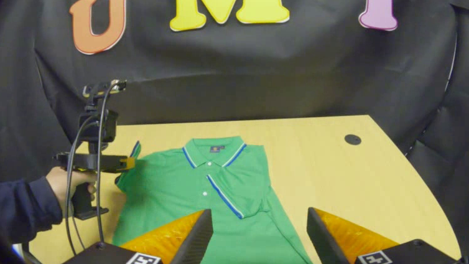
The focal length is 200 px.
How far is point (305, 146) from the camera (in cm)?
56.1
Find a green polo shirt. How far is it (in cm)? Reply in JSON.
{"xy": [254, 254], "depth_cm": 28.5}
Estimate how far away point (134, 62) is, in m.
0.545
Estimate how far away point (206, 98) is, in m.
0.642
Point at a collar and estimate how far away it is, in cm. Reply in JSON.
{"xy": [198, 153], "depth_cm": 53.5}
